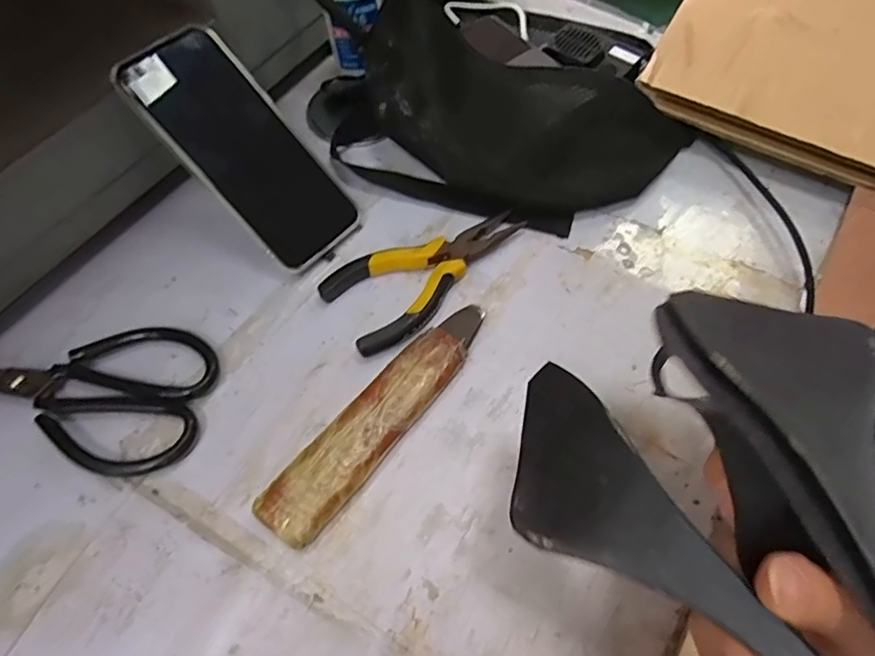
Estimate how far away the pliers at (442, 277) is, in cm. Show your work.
Opposite edges: (318, 291), (522, 226)
True size across the line of sight ≈ 15.5 cm
Apparent size = √((522 - 318)² + (291 - 226)²) = 214 px
Focal length ≈ 550 px
Distance = focal length × true size / apparent size = 550 × 15.5 / 214 = 39.8 cm
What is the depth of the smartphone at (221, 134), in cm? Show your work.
Opposite edges: (152, 45), (329, 251)
True size across the line of sight ≈ 18.9 cm
Apparent size = √((329 - 152)² + (251 - 45)²) = 272 px
Distance = focal length × true size / apparent size = 550 × 18.9 / 272 = 38.2 cm
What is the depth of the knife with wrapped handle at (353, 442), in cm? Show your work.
Opposite edges: (479, 310), (272, 533)
True size across the line of sight ≈ 19.4 cm
Apparent size = √((479 - 272)² + (533 - 310)²) = 304 px
Distance = focal length × true size / apparent size = 550 × 19.4 / 304 = 35.1 cm
